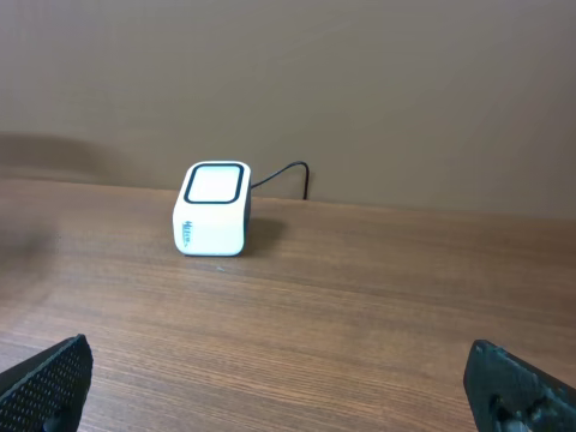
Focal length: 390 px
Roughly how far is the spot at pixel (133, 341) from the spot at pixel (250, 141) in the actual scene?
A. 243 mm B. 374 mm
B
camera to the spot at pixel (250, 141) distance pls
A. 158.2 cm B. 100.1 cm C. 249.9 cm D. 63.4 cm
D
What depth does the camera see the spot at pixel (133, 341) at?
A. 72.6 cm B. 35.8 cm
B
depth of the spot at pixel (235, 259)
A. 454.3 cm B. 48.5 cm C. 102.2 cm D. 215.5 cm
B
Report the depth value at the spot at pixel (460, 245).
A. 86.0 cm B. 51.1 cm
B
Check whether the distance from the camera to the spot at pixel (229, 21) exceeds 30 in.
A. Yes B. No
B
